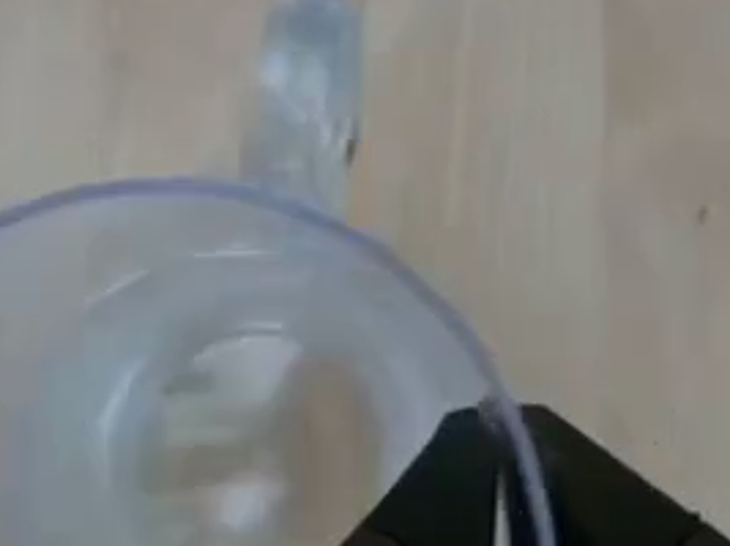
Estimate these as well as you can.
At what distance from the camera does point 69,541 appear?
Answer:
The scene depth at point 69,541 is 15.8 cm.
Is distance camera to point 641,285 smaller than 7 cm?
Answer:
Nope.
dist point 693,481 to point 441,113?
Answer:
The Euclidean distance from point 693,481 to point 441,113 measures 8.6 cm.
What distance separates point 266,75 from the camera?
Answer:
The depth of point 266,75 is 16.5 cm.
How far is point 605,206 from where the picture was taken?
Answer:
From the viewpoint of this photo, point 605,206 is 16.8 cm away.
